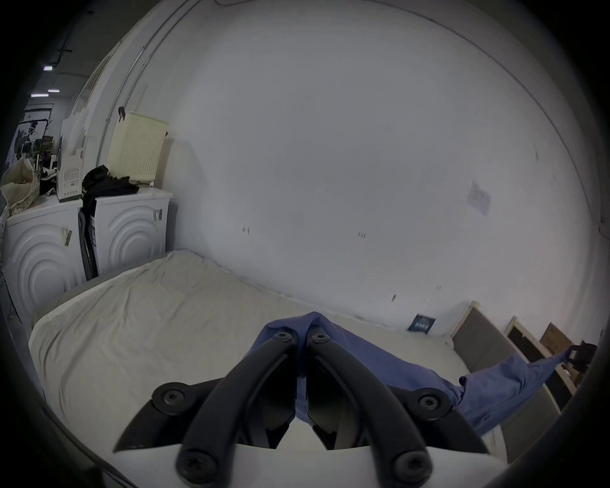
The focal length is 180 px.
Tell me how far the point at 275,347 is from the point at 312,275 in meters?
0.971

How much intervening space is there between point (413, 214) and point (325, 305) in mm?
735

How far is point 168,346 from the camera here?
41.6 cm

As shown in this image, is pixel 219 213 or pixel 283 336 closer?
pixel 283 336

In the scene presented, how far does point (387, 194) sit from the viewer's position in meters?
0.875

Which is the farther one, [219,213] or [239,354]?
[219,213]

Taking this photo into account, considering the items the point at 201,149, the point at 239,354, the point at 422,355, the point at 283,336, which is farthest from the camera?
the point at 201,149

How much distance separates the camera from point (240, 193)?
101.6cm

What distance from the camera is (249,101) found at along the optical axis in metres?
0.882

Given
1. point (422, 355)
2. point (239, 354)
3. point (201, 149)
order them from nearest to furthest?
point (239, 354) < point (422, 355) < point (201, 149)

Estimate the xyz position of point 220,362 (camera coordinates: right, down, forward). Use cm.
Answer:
(-27.1, 37.5, 45.9)

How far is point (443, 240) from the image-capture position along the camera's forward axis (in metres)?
0.861

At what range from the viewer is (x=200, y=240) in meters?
1.136

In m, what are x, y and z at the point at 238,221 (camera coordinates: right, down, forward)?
(-0.411, -0.143, 1.056)

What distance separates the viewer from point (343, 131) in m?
0.842

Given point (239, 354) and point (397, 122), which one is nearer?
point (239, 354)

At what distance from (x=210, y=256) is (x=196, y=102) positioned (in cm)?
121.0

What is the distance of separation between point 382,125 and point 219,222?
1137 mm

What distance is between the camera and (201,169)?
3.393ft

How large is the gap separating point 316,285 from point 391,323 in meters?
0.557

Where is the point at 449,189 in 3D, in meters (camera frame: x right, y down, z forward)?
(0.830, -0.319, 0.793)

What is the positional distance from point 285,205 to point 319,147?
14.49 inches

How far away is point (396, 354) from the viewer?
72.1 cm
